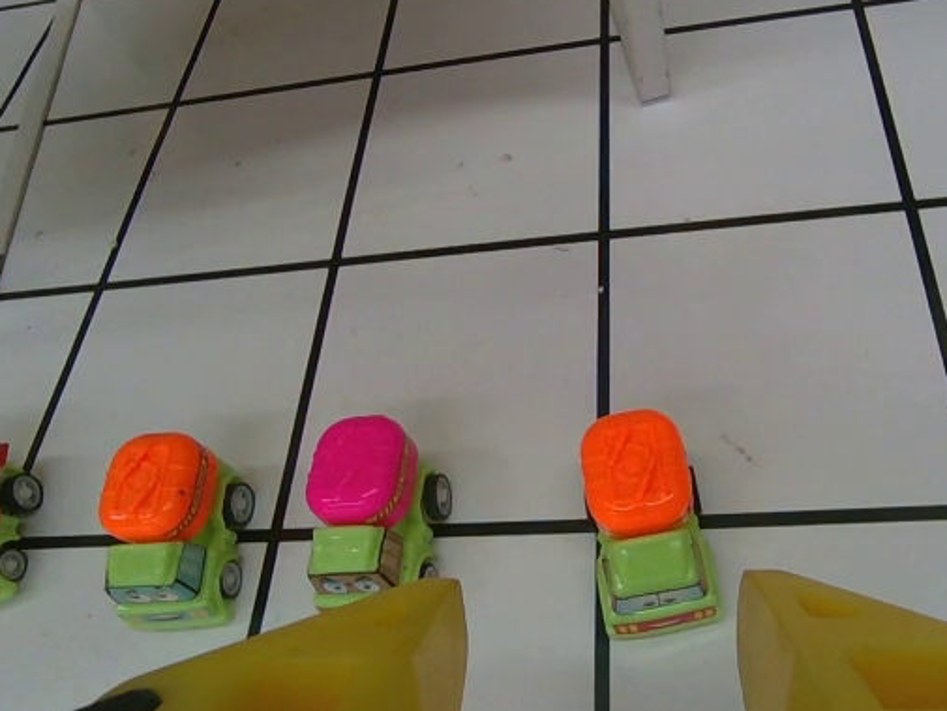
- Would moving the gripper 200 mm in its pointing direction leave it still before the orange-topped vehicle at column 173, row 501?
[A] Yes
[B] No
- [B] No
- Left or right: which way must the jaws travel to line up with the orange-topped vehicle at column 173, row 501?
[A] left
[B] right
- [A] left
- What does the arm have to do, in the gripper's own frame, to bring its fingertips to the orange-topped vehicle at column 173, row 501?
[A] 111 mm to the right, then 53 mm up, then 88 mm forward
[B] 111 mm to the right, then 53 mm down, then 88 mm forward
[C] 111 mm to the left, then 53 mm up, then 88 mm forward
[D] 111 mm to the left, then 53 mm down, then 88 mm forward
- [D] 111 mm to the left, then 53 mm down, then 88 mm forward
